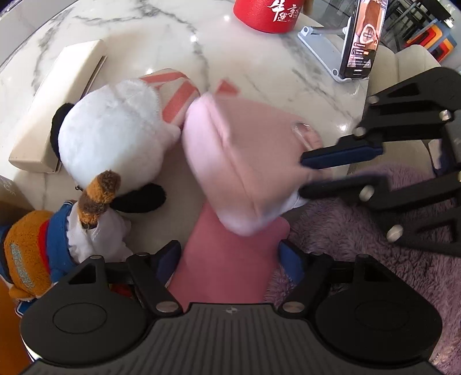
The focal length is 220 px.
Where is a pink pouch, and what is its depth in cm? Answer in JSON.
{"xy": [221, 267], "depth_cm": 13.1}
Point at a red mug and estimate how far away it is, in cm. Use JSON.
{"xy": [268, 16], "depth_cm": 19.9}
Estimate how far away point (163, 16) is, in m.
0.204
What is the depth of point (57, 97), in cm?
12.5
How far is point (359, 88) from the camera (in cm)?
23.2
